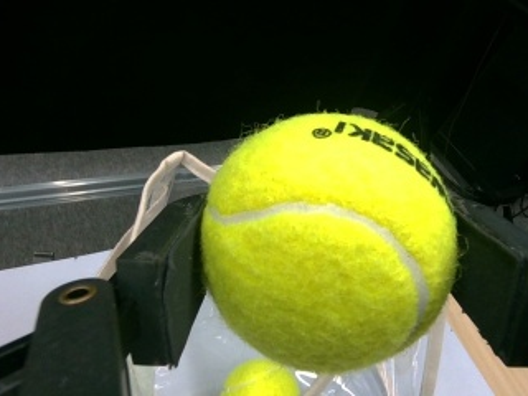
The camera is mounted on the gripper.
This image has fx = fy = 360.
Width-wise, the tennis ball at pixel (327,243) comes in at 5.9 cm.
